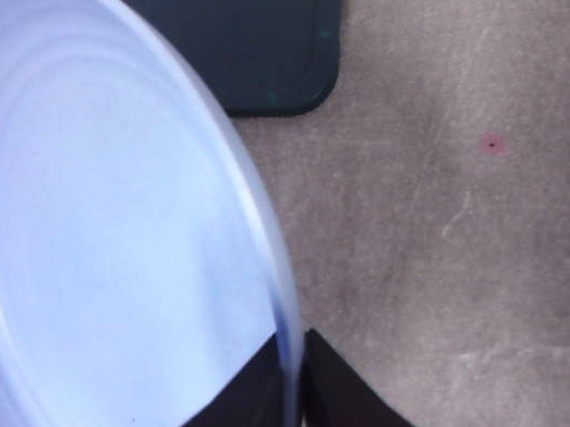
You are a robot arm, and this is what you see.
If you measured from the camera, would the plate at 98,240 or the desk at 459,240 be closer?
the plate
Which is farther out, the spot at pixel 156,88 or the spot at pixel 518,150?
the spot at pixel 518,150
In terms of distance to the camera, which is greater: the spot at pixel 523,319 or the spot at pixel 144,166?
the spot at pixel 523,319
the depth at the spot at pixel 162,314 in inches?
6.3 in
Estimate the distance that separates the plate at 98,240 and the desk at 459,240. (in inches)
5.9 in
